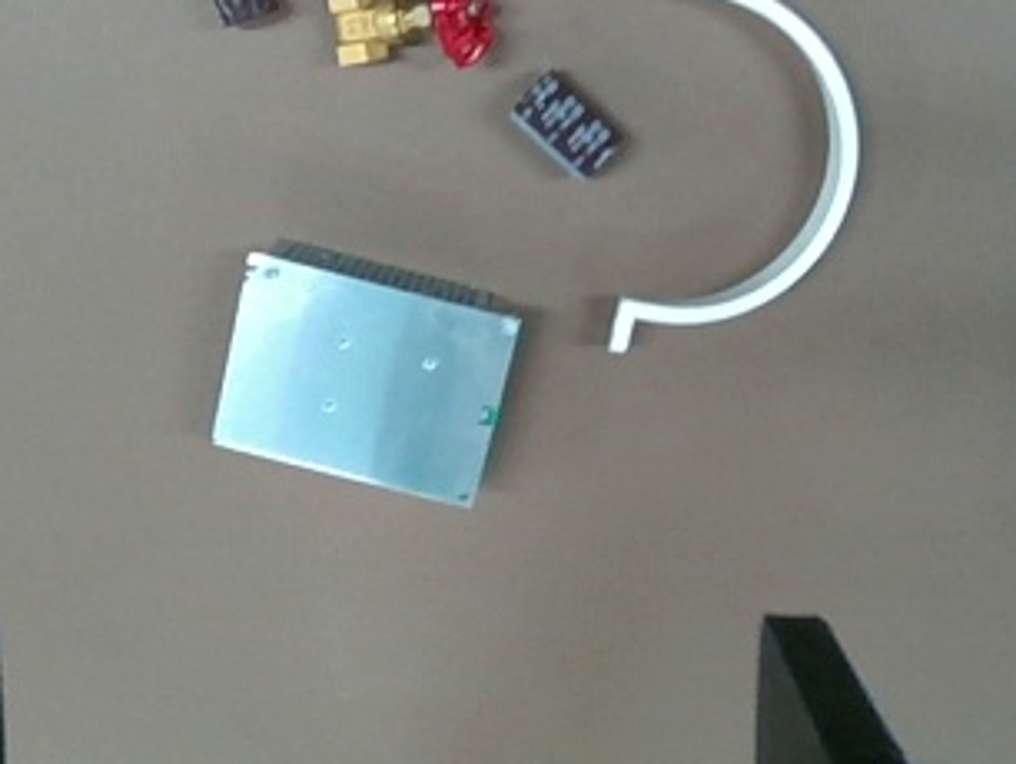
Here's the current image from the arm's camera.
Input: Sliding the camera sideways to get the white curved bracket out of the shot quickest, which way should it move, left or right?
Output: left
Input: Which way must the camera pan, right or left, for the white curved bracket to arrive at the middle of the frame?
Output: right
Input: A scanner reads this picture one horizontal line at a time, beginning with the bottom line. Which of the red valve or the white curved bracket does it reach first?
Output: the white curved bracket
